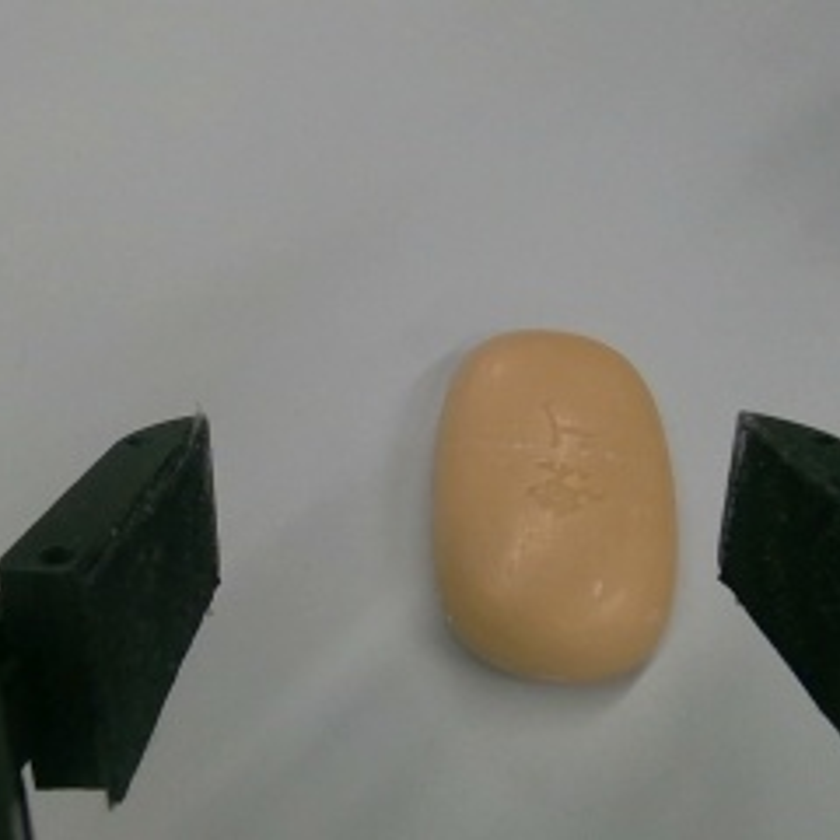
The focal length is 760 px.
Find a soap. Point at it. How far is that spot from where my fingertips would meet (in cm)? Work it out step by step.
Where the fingertips would meet: at (461, 463), depth ~ 11.2 cm
Soap: at (551, 498), depth ~ 16.9 cm
Ahead = object depth - fingertip depth = 16.9 - 11.2 = 5.7 cm
Right of the fingertips ~ 2.6 cm
Down from the fingertips ~ 1.1 cm
Distance = sqrt(ahead**2 + right**2 + down**2) = sqrt(5.7**2 + 2.6**2 + 1.1**2) = 6.4 cm
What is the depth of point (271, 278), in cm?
23.4
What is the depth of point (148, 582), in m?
0.078
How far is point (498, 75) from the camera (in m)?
0.297
